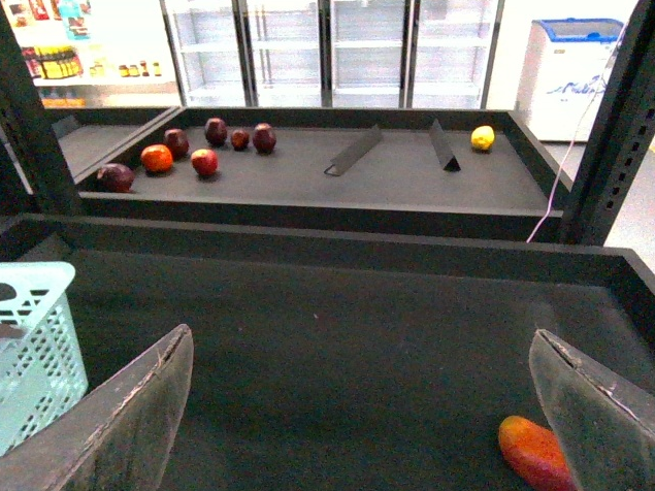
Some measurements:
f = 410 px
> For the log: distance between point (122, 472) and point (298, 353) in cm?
57.1
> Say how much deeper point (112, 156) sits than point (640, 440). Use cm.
108.0
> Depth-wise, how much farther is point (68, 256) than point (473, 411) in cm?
33.1
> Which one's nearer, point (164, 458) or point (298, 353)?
point (164, 458)
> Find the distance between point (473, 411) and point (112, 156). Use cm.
110.8
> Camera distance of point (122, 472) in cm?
7.0
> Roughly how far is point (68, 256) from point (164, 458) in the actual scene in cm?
93.6
